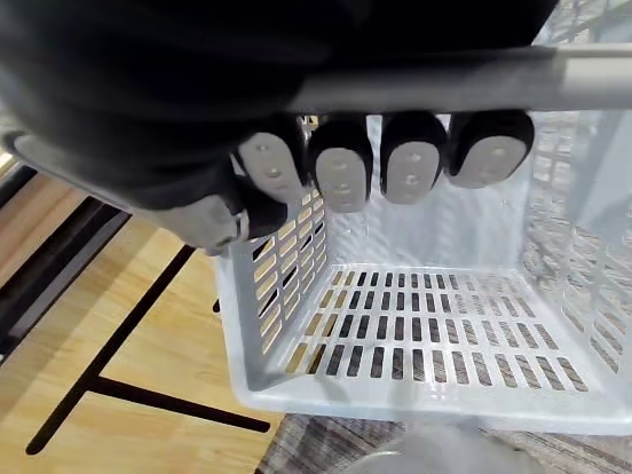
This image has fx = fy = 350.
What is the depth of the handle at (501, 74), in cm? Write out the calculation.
True size: about 1.1 cm
Edge pixels: (501, 51), (502, 109)
Apparent size = sqrt((502 - 501)^2 + (109 - 51)^2) = 58 px
Depth = focal length * true size / apparent size = 350 * 1.1 / 58 = 6.6 cm
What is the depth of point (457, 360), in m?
0.256
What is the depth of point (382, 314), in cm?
31.2
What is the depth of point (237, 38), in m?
0.052
